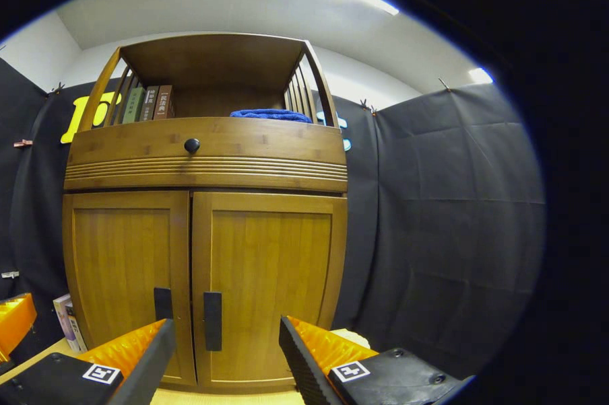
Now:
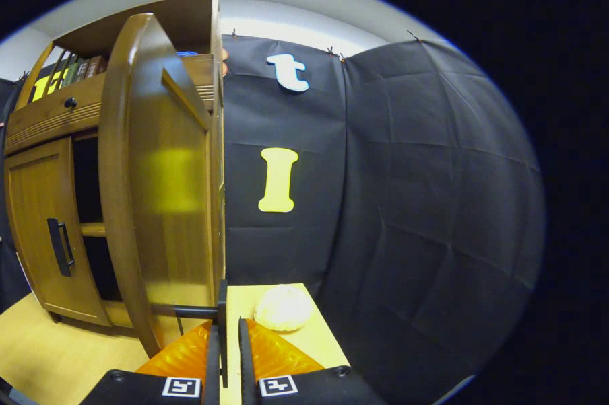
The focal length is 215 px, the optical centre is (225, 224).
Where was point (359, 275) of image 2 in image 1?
[389, 319]
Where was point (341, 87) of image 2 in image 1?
[374, 144]
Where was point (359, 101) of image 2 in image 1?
[390, 160]
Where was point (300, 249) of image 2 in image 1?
[336, 300]
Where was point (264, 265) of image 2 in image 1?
hidden
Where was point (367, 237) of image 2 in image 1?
[397, 286]
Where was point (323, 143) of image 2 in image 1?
[360, 203]
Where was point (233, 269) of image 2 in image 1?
hidden
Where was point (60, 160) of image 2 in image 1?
[172, 217]
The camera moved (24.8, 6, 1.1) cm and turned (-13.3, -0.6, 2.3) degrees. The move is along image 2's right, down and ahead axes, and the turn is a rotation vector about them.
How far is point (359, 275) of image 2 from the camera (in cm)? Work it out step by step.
Same point in image 1: (389, 319)
Lens distortion: too large to triangulate
Depth ≈ 87.6 cm
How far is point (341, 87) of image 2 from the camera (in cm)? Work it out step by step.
Same point in image 1: (374, 144)
Lens distortion: too large to triangulate
Depth ≈ 82.5 cm
